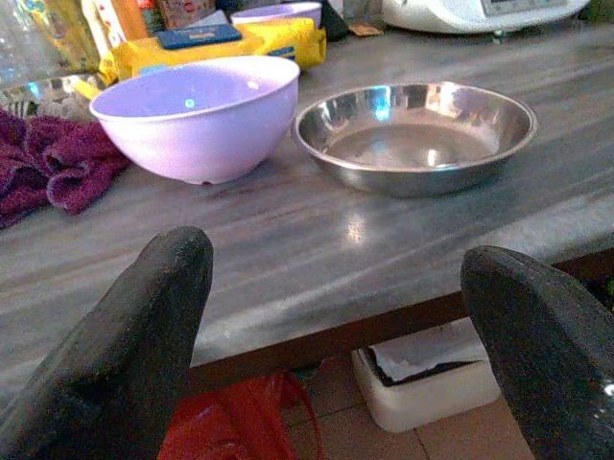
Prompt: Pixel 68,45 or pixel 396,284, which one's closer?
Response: Going with pixel 396,284.

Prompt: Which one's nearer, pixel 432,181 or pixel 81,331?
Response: Pixel 81,331, I think.

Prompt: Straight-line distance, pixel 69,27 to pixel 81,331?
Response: Just about 693 mm.

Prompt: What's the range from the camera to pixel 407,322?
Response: Around 192 mm.

